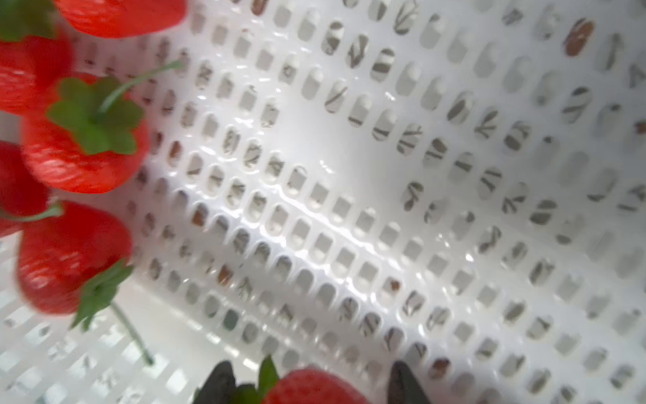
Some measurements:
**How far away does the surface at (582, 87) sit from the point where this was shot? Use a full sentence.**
The range from the camera to the surface at (582, 87) is 11.2 cm.

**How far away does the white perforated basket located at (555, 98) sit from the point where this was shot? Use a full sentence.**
The range from the camera to the white perforated basket located at (555, 98) is 11.5 cm.

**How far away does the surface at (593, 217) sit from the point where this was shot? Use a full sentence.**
The range from the camera to the surface at (593, 217) is 12.1 cm.

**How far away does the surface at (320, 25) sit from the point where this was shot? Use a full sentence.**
The range from the camera to the surface at (320, 25) is 12.4 cm.

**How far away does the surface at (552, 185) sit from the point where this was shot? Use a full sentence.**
The range from the camera to the surface at (552, 185) is 12.1 cm.

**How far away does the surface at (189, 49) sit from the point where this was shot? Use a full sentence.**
The range from the camera to the surface at (189, 49) is 13.7 cm.

